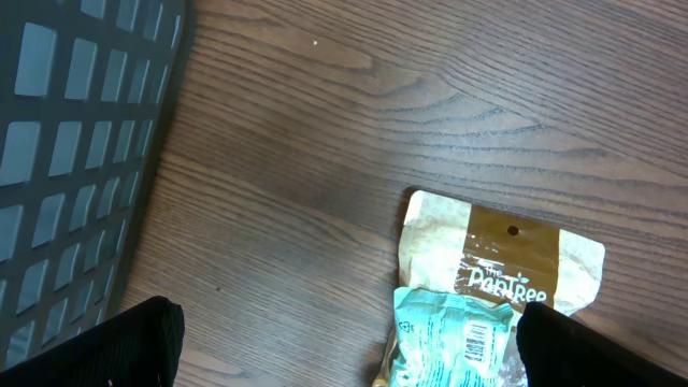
please estimate depth for the snack pouch near (478, 253)
(in centimetres)
24.3 cm.

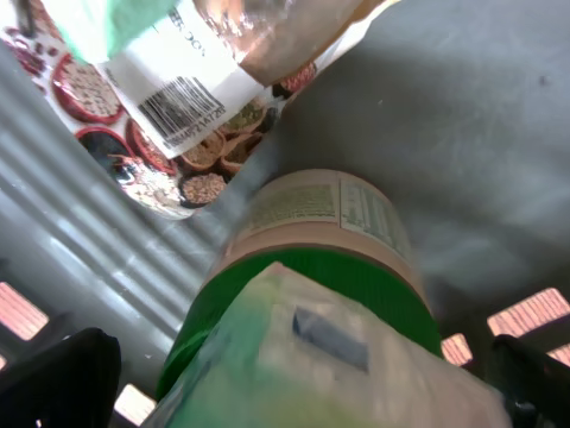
please estimate depth for the pale green packet near (100, 24)
(in centimetres)
7.6 cm.

